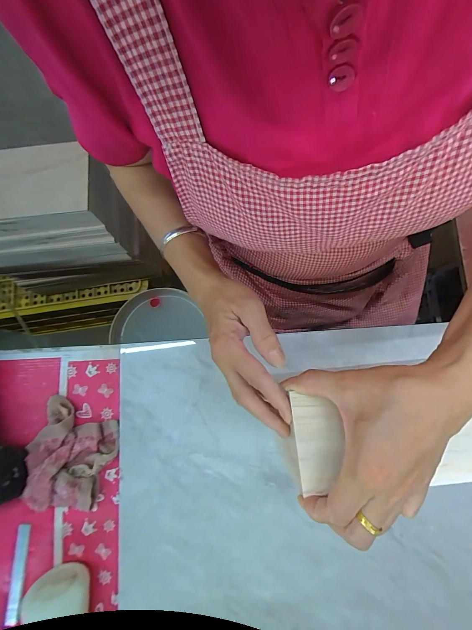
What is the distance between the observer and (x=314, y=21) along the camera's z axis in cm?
11.2

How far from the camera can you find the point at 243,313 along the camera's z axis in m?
0.254

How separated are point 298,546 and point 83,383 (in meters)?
0.345

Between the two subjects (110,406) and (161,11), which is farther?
(110,406)

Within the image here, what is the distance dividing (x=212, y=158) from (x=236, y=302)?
121 millimetres

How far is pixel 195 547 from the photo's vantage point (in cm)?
33.1

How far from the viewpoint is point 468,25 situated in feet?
0.378

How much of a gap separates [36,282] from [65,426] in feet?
1.695

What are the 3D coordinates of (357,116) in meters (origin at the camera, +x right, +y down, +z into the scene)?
(0.068, -0.111, 0.152)

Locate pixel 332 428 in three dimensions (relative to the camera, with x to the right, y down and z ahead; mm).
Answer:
(84, 98, 235)

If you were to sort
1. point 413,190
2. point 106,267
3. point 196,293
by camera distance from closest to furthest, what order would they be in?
point 413,190
point 196,293
point 106,267

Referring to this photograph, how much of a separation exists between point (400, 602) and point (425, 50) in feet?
1.670

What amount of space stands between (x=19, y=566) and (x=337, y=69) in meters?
0.589

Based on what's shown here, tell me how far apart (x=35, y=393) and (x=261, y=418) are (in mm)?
325

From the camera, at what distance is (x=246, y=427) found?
35.2cm

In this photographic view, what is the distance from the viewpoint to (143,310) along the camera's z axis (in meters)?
0.770

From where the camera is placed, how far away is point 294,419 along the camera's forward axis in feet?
0.774

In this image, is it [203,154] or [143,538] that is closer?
[203,154]

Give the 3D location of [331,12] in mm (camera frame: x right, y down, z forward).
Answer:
(38, -122, 109)

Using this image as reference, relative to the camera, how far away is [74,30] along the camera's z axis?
0.496 feet

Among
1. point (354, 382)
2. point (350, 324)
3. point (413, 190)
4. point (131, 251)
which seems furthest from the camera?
point (131, 251)

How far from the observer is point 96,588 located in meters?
0.341
